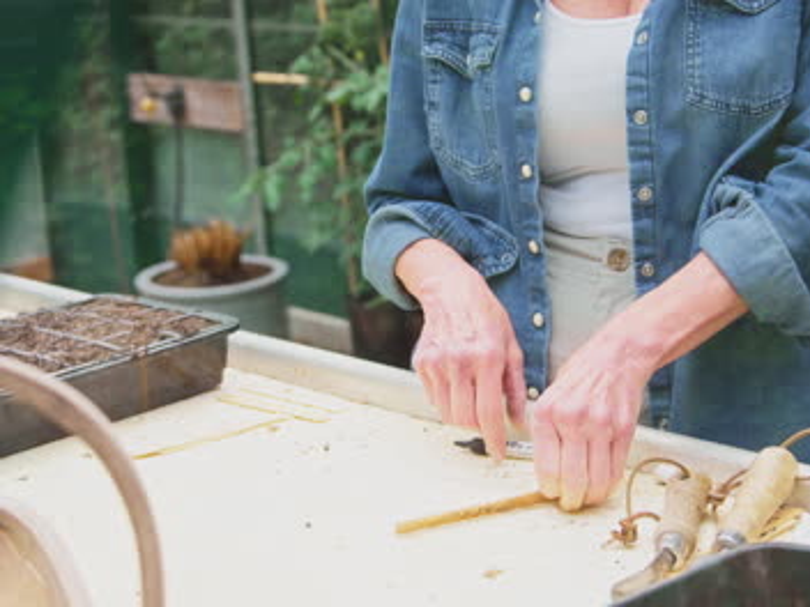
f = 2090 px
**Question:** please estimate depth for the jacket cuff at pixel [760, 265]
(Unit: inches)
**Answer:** 67.8 inches.

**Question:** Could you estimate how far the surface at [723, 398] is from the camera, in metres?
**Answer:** Around 1.865 metres.

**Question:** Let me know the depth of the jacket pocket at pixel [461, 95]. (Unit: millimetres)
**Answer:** Close to 1913 millimetres.

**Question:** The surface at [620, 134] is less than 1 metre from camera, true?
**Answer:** No

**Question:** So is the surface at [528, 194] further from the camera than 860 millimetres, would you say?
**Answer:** Yes

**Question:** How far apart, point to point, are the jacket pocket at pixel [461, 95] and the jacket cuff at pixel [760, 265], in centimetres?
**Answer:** Just about 35.5 centimetres.

